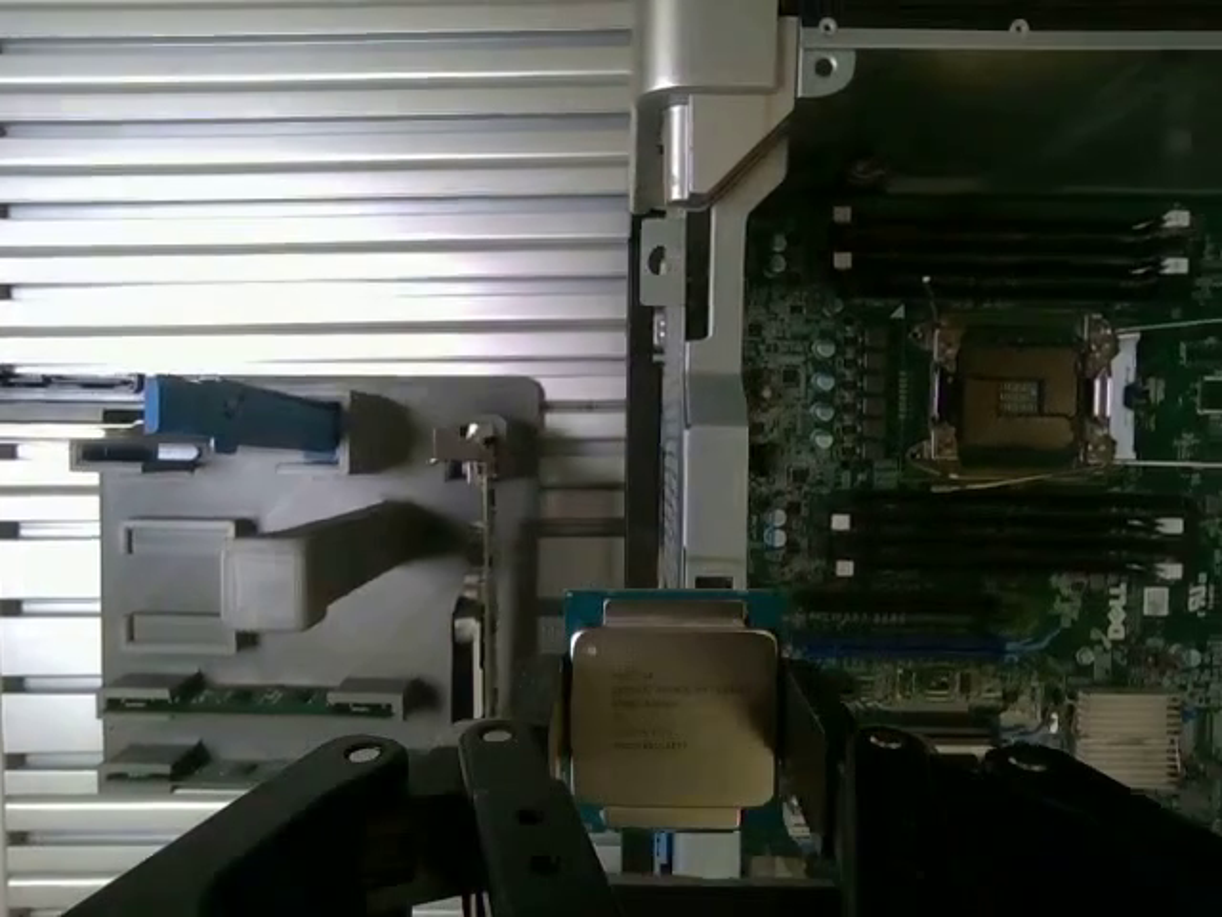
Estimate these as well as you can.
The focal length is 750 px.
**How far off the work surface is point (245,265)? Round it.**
about 0.00 m

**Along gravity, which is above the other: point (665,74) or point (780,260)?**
point (665,74)

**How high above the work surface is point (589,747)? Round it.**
about 0.23 m

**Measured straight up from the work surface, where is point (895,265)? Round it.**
about 0.02 m

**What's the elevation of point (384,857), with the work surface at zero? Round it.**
about 0.27 m

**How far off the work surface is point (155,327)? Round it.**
about 0.00 m

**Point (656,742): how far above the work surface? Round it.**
about 0.23 m

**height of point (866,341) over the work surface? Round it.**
about 0.02 m

